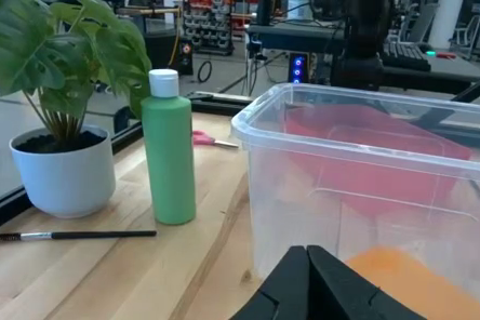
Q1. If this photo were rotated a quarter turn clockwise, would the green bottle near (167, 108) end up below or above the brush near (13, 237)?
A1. below

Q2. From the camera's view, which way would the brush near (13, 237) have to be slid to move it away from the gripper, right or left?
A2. left

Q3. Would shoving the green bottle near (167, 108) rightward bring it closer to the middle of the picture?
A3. yes

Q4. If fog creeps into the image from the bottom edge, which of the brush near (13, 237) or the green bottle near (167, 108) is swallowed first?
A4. the brush

